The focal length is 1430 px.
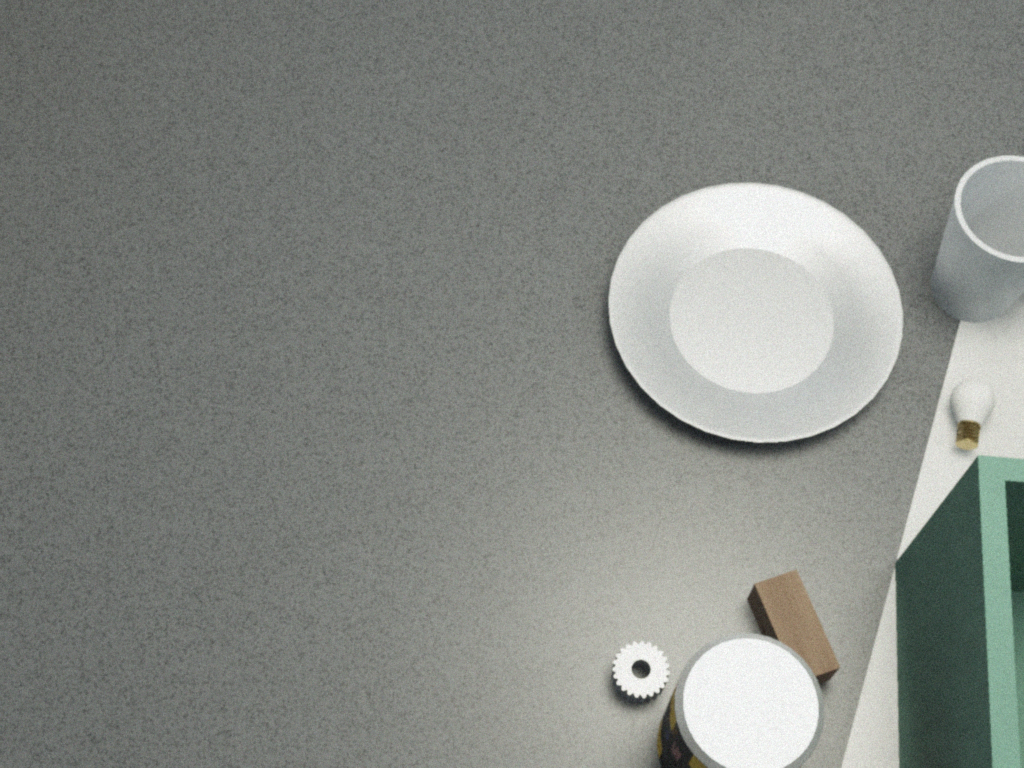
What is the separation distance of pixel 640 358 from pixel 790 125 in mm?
217

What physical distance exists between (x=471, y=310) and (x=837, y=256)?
9.41 inches

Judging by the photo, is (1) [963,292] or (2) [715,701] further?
(1) [963,292]

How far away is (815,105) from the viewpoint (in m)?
0.987

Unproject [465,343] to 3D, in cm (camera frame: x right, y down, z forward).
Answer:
(-3.0, -2.6, 91.1)

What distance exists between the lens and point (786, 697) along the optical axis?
0.705 meters

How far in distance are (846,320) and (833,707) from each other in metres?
0.246

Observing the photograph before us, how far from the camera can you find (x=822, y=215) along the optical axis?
92.9 centimetres

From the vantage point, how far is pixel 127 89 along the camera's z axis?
0.996 m

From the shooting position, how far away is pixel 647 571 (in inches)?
33.33

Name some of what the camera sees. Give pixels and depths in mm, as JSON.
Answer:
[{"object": "cup", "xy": [999, 224], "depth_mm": 900}, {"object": "bulb", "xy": [971, 410], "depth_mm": 863}]

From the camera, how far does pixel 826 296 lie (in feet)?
3.016

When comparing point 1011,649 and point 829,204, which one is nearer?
point 1011,649

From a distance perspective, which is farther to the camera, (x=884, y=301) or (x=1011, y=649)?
(x=884, y=301)

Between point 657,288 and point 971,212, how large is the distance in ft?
0.656

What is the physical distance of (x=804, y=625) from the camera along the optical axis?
80.0 cm

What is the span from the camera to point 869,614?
0.835m

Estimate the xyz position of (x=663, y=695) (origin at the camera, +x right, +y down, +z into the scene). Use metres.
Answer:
(0.086, 0.178, 0.815)
